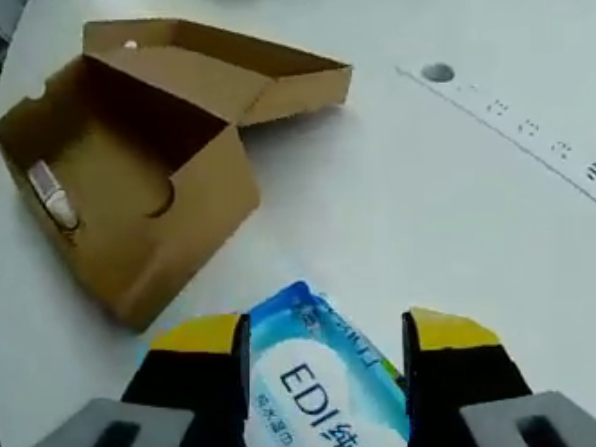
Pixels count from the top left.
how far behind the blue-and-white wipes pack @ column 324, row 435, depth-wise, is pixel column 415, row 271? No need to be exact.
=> 0.09 meters
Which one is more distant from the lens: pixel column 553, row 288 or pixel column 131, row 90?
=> pixel column 131, row 90
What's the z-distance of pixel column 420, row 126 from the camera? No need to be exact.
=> 0.36 meters
